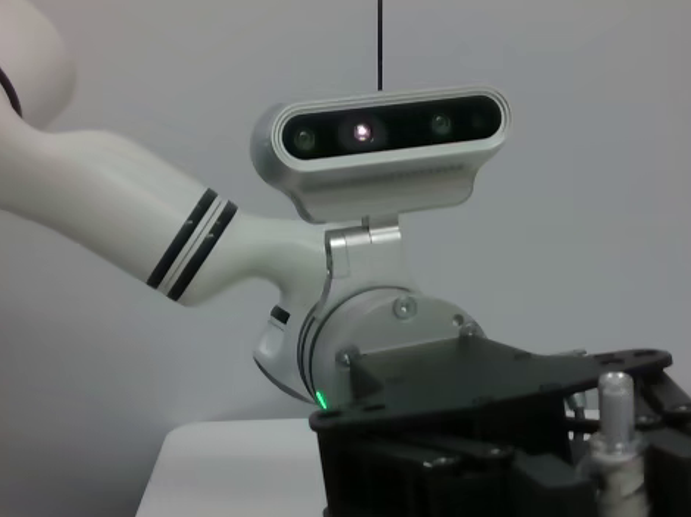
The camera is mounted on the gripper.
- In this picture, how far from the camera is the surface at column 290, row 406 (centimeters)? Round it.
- 84 cm
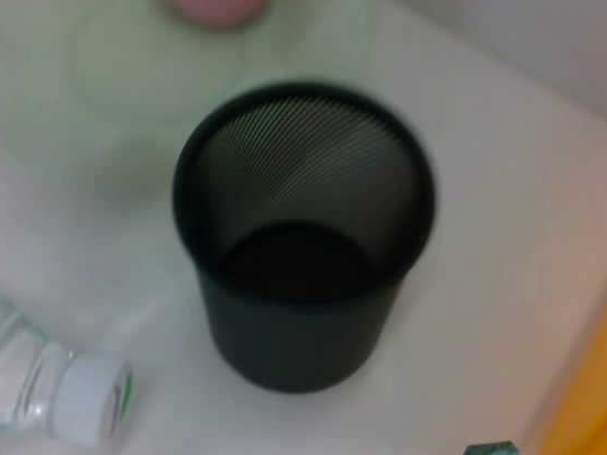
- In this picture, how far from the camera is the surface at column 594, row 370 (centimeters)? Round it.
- 29 cm
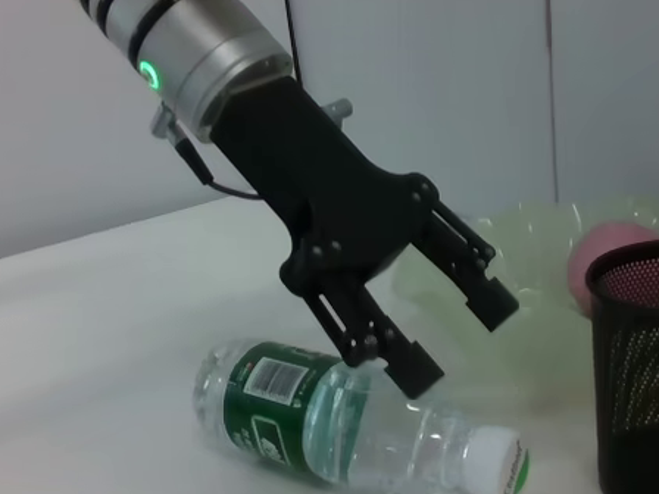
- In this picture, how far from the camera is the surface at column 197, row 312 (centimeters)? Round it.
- 69 cm
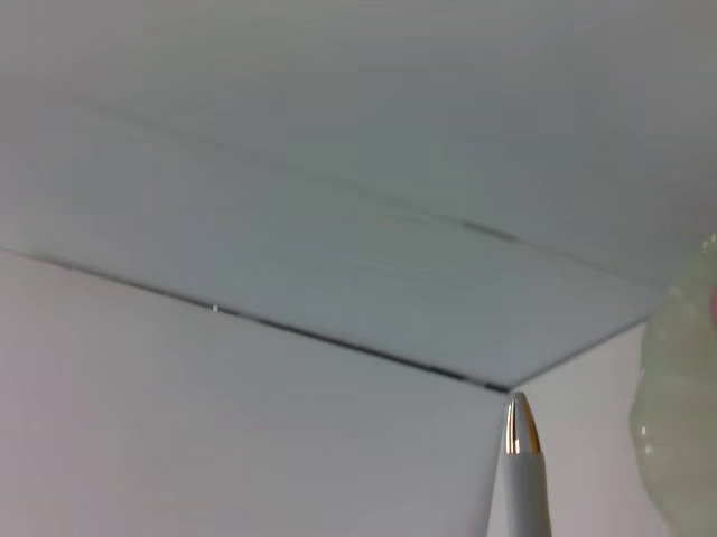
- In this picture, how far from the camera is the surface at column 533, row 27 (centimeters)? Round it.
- 35 cm
